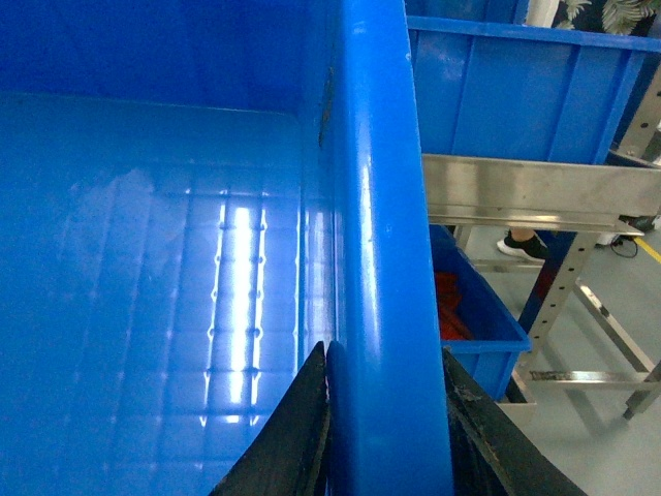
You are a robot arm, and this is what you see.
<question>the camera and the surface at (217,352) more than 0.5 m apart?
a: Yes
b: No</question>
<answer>b</answer>
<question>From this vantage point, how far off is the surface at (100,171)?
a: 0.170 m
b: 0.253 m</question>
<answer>b</answer>
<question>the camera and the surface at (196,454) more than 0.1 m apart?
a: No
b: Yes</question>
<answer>b</answer>
